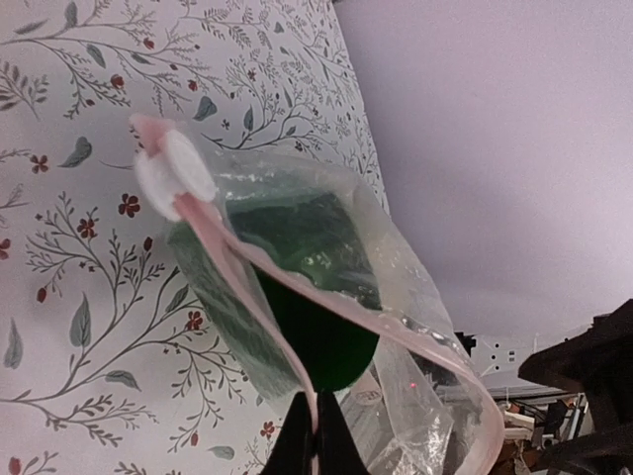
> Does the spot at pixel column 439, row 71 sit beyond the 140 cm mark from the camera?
no
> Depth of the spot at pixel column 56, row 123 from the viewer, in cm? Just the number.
16.0
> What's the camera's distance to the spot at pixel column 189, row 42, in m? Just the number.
0.267
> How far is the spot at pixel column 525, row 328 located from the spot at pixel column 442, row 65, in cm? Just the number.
58.7
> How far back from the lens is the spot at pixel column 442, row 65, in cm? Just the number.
61.2
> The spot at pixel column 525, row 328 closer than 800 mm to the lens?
yes
